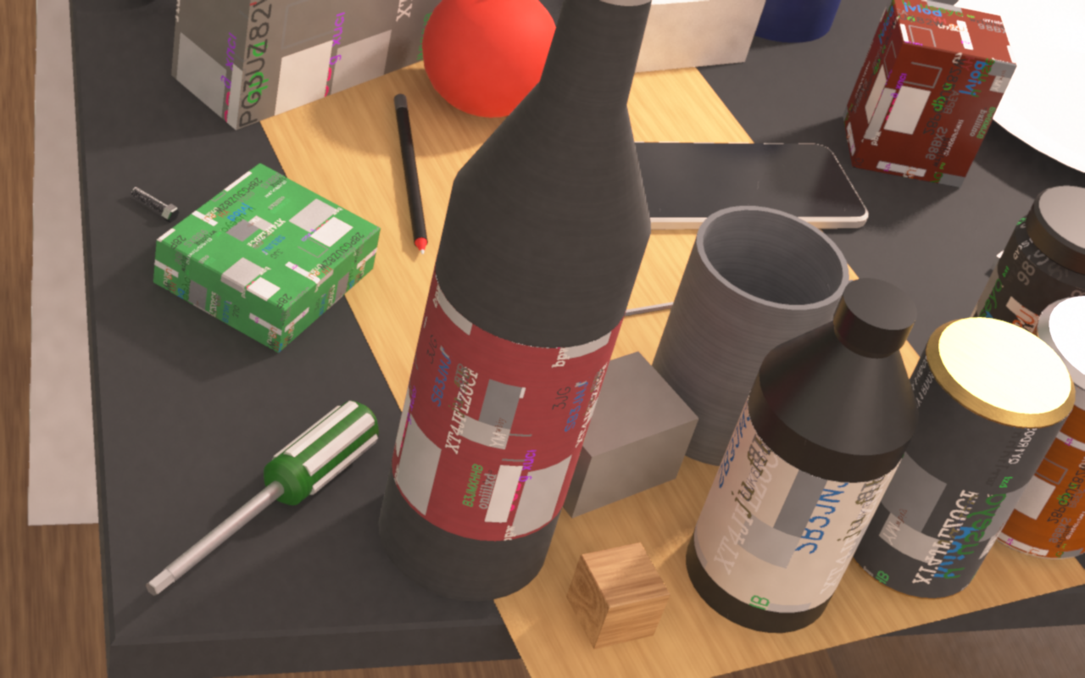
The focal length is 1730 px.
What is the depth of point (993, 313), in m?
0.894
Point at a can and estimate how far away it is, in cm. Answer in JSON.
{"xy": [965, 455], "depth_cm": 72.9}
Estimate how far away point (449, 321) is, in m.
0.650
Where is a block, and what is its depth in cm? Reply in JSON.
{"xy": [617, 595], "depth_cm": 71.9}
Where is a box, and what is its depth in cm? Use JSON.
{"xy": [266, 256], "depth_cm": 82.9}
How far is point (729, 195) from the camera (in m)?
0.981
